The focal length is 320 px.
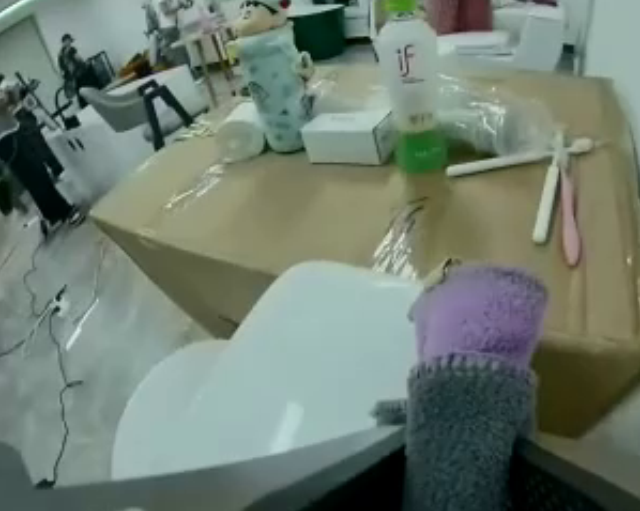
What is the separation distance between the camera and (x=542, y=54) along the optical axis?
1182 millimetres

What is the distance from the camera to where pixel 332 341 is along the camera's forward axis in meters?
0.16

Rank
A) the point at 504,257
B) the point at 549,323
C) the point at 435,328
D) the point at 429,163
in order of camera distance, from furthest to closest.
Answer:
the point at 429,163 > the point at 504,257 > the point at 549,323 > the point at 435,328

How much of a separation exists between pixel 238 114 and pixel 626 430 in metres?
0.64

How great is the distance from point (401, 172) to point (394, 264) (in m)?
0.15

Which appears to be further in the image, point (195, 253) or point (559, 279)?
point (195, 253)

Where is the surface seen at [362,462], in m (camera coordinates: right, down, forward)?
(0.007, 0.053, 0.075)

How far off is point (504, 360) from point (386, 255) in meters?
0.21

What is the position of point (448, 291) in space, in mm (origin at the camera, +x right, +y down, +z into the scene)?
(39, 11, 95)

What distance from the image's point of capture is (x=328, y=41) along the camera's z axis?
11.504 feet

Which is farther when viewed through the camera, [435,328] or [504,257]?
[504,257]

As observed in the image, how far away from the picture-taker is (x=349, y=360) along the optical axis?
154 mm

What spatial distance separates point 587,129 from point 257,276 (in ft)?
1.47

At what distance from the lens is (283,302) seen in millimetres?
188

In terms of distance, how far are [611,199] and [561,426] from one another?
0.26m

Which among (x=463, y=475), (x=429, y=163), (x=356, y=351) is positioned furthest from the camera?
(x=429, y=163)

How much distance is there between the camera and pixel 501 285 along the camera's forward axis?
87 mm

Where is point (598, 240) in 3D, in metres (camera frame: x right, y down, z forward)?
(0.232, -0.016, 0.206)

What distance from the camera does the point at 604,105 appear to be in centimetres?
34.0

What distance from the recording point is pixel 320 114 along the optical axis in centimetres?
47.4

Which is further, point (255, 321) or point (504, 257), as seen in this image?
point (504, 257)

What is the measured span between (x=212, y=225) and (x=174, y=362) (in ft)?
1.10

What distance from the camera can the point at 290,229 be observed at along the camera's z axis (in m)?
0.36
